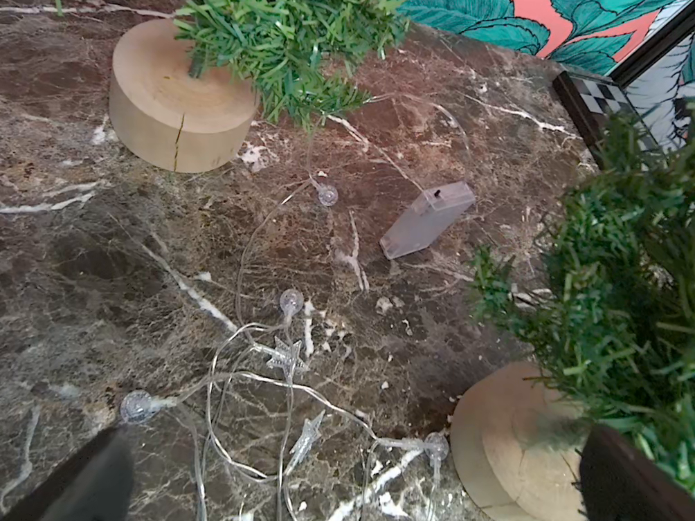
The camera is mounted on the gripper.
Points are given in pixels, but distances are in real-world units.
**Question:** Based on this photo, what's the distance between pixel x=375, y=248 and pixel x=436, y=81?
**Answer:** around 0.267 m

**Question:** Quick one: depth of pixel x=563, y=89?
**Answer:** around 0.683 m

**Question:** Pixel x=375, y=248 and pixel x=594, y=311: which one is nearer to the camera?
**Answer:** pixel x=594, y=311

